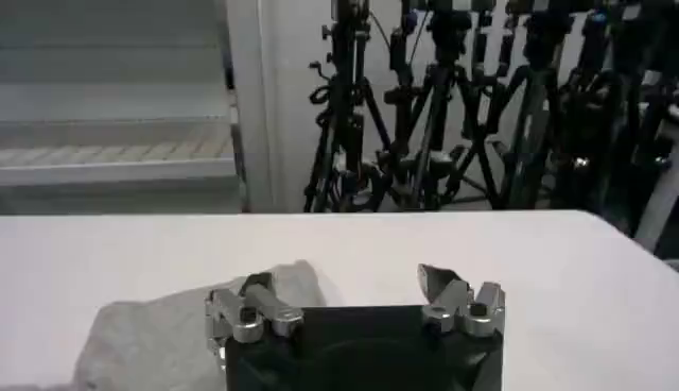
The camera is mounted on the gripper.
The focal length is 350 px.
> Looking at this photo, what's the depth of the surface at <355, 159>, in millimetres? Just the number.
824
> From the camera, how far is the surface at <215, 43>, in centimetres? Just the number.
101.2
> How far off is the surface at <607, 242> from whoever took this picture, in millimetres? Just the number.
377
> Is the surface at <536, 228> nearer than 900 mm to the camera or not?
Yes.
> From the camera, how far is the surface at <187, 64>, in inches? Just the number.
40.5
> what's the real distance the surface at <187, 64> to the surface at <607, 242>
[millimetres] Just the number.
1088
